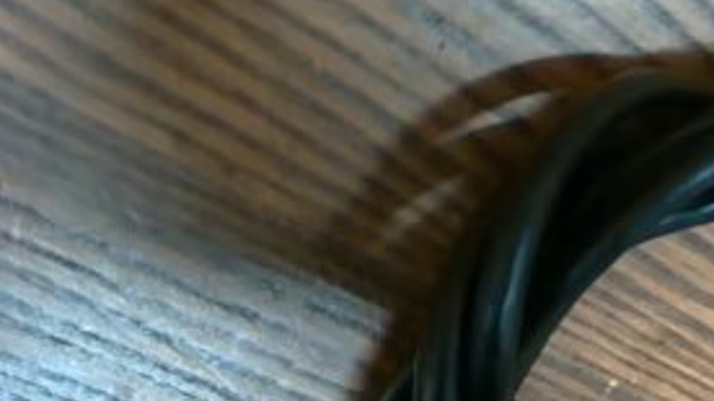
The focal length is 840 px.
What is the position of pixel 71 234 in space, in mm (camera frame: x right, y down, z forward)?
(-34, 4, 107)

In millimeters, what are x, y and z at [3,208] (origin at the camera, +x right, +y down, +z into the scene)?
(-41, 1, 105)

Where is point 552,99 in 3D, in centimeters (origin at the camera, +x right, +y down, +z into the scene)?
(2.5, -1.3, 10.4)

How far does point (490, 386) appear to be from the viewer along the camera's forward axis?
3.82 inches

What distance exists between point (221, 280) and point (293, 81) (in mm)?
27

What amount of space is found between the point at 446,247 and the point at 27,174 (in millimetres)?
51

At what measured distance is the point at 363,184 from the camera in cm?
10.7

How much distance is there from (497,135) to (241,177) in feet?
0.106

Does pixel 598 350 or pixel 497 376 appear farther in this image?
pixel 598 350

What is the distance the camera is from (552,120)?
0.346 ft

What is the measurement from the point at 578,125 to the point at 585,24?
0.013 meters

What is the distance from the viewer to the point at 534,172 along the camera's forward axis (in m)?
0.100

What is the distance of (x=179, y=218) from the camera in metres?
0.107

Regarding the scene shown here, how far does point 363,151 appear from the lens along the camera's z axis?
0.346 ft

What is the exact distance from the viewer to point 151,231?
0.107 m

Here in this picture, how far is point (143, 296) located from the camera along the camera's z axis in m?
0.110

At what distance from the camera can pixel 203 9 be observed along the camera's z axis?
0.099m

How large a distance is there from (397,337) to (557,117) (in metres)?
0.037
